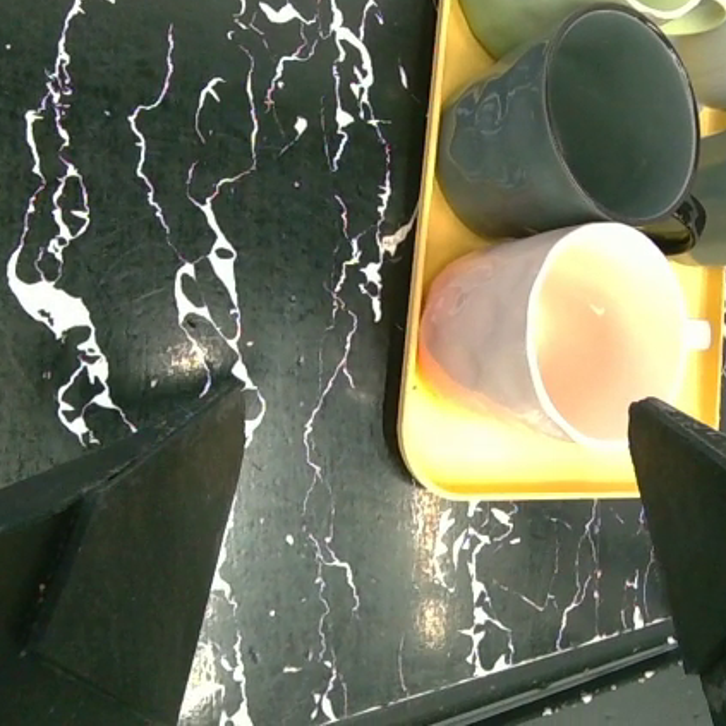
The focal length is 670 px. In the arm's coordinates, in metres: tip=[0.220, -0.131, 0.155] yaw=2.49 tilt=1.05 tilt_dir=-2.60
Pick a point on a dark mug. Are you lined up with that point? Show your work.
Dark mug: pixel (575, 117)
Where the gripper would land if lowered vertically: (248, 386)
Error right in the image: about 0.151 m
Error up in the image: about 0.134 m
Image right, in the arm's axes = (cos(yaw), sin(yaw)) = (cos(2.49), sin(2.49)) = (-0.795, 0.606)
Image up, in the arm's axes = (-sin(yaw), cos(yaw)) = (-0.606, -0.795)
Move = error right * image right + error up * image up = 0.151 * (-0.795, 0.606) + 0.134 * (-0.606, -0.795) = (-0.201, -0.015) m
Goal = tip + move = (0.220, -0.131) + (-0.201, -0.015) = (0.019, -0.146) m
Distance to move = sqrt((-0.201)^2 + (-0.015)^2) = 0.202 m
Lined up (within 0.02 m)? 0.202 >= 0.02, so no
